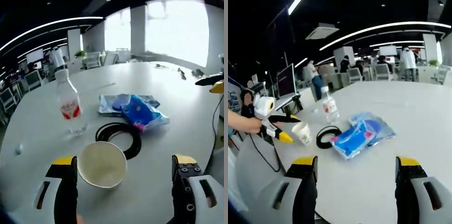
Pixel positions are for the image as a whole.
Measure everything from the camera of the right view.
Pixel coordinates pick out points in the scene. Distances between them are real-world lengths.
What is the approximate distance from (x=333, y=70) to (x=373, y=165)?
5478mm

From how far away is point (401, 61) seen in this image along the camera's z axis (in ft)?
6.888

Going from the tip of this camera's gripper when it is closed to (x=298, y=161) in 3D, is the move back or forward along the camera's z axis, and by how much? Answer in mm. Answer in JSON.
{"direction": "back", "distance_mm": 35}

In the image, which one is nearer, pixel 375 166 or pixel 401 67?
pixel 375 166

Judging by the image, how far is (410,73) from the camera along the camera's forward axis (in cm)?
213.3

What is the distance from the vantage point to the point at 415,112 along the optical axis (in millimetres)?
361

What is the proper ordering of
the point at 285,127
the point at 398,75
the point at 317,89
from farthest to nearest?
the point at 317,89, the point at 398,75, the point at 285,127

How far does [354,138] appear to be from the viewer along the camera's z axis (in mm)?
298

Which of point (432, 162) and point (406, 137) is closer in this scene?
point (432, 162)

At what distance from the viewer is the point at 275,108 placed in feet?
1.913

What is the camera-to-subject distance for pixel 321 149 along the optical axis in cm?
34.3

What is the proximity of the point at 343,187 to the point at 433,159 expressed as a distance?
0.256m

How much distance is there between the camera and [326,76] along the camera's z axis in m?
5.050

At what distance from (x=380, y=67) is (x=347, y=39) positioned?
12.128 feet

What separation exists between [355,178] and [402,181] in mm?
189

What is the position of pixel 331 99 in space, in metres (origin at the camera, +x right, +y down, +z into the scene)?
(-0.037, -0.055, 0.436)

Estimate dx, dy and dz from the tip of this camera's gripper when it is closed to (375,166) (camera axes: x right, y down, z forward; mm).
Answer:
(60, 88, 98)

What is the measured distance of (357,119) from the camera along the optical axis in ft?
1.420

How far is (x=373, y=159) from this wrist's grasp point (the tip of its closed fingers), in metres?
0.155

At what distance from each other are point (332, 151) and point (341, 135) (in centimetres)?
6.5

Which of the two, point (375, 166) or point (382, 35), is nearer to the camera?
point (375, 166)

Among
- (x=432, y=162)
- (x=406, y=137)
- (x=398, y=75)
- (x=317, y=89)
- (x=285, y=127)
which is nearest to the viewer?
(x=432, y=162)

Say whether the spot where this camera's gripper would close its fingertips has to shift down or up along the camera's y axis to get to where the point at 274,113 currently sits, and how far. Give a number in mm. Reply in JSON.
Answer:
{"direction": "up", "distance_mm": 55}

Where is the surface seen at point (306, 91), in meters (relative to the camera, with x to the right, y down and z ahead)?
(-0.805, -0.483, 2.198)

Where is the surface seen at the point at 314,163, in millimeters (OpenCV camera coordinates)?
(-27, 50, 85)

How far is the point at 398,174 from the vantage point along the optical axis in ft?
0.219

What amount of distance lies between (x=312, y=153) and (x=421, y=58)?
6255 mm
